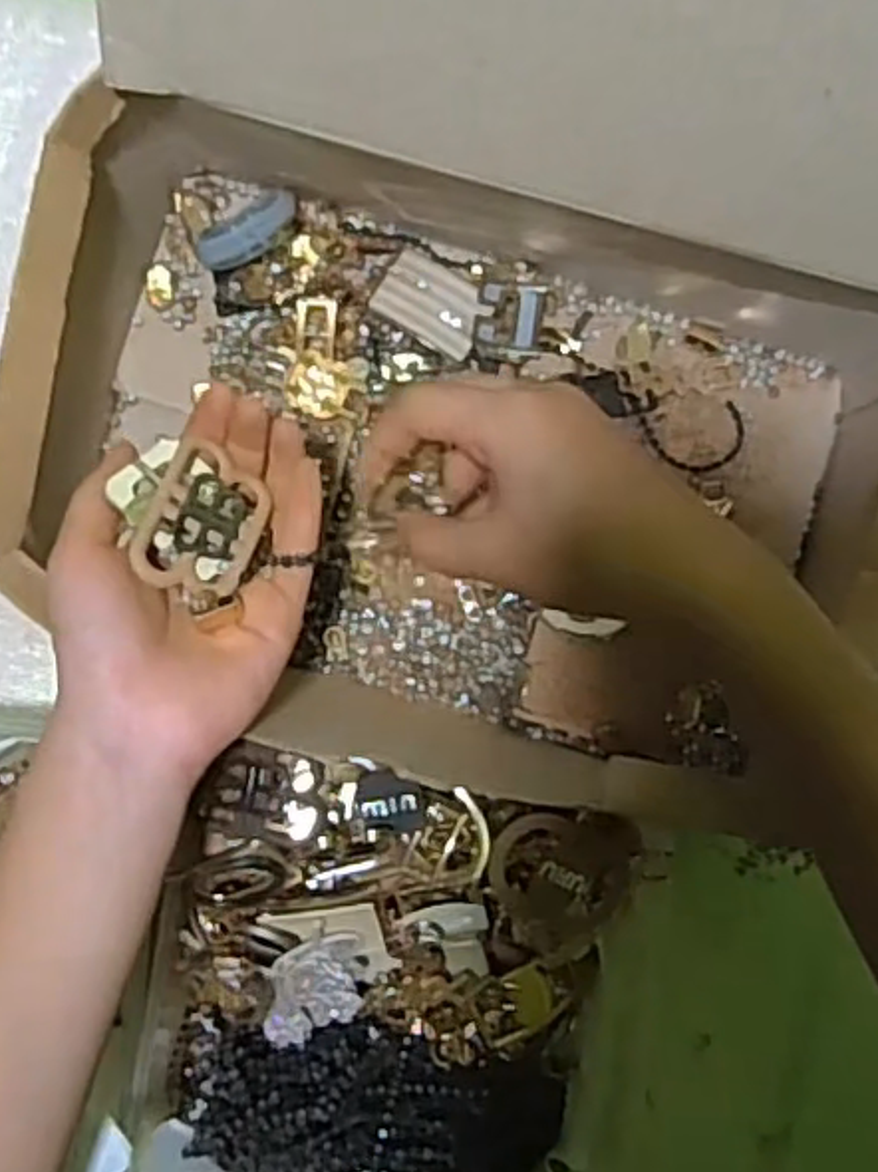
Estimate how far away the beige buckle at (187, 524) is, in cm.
38.3
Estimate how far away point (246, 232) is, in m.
0.488
